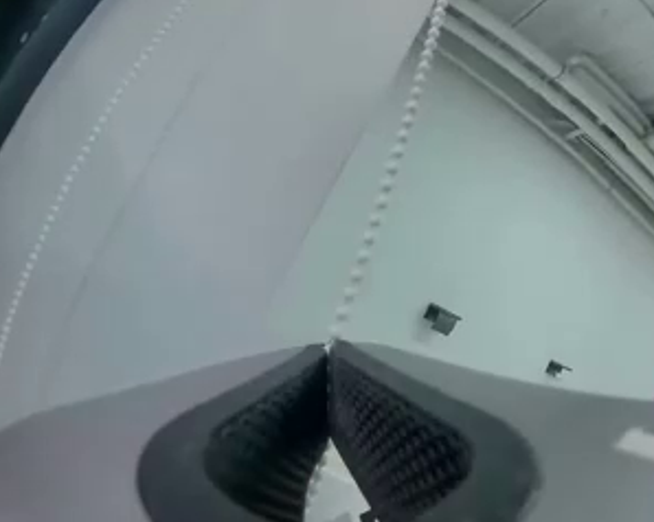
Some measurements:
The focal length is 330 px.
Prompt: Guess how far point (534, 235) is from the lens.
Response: 201.3 cm

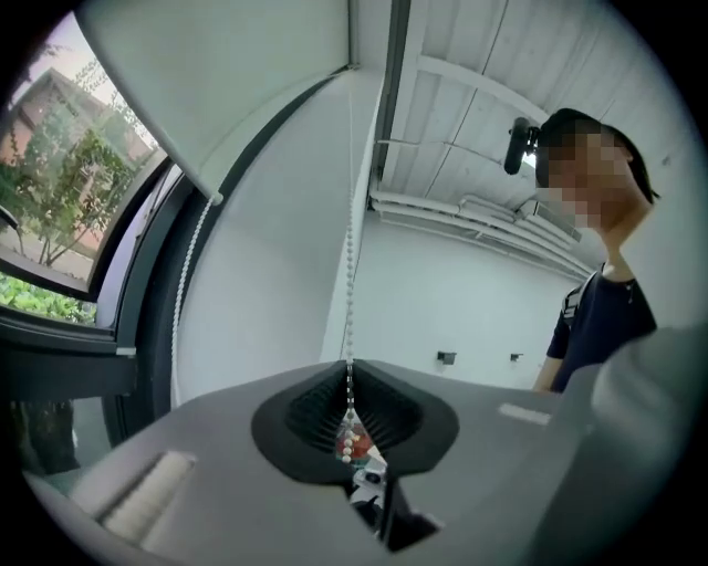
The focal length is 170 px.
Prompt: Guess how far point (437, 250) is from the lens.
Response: 189.1 cm

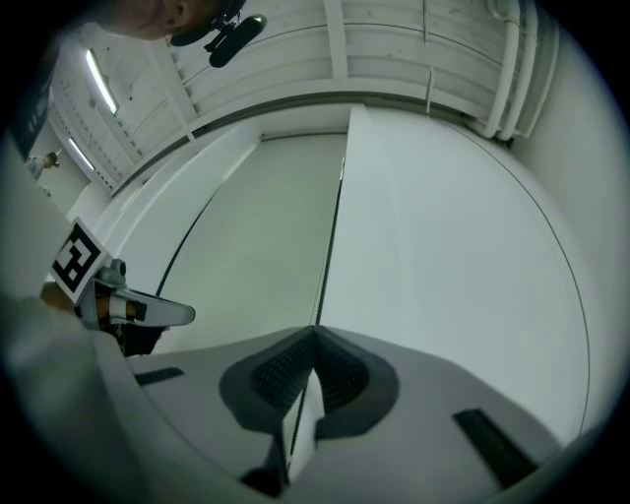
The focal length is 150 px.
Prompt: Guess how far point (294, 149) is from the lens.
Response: 86.8 cm

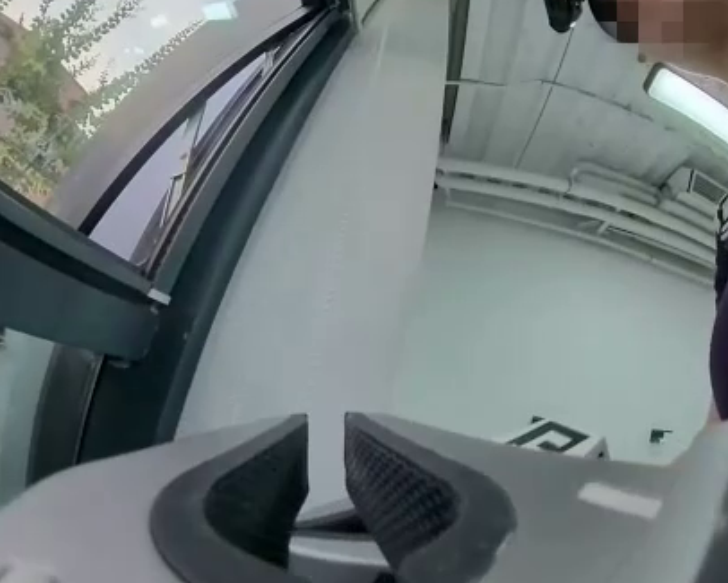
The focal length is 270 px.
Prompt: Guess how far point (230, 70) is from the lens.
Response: 38.8 cm

